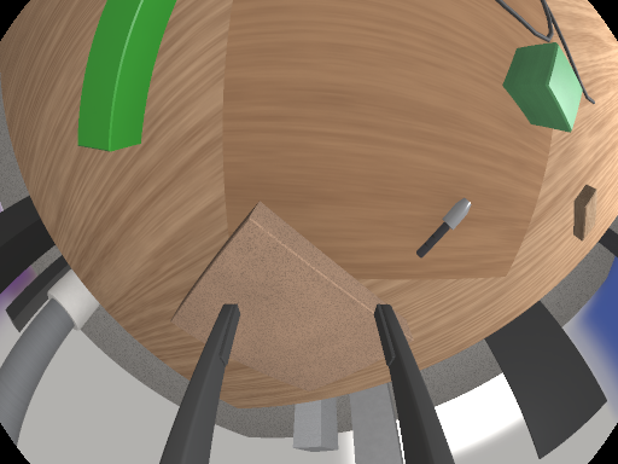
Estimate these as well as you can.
depth of point [360, 276]
I need it in inches.
Answer:
Approx. 6in
What's the distance from my viewpoint to the box near [286, 306]? I need it in inches.
Answer:
Approx. 6in
Guess how far the plug near [443, 227] is from the lens. I need it in inches.
Answer:
Approx. 5in
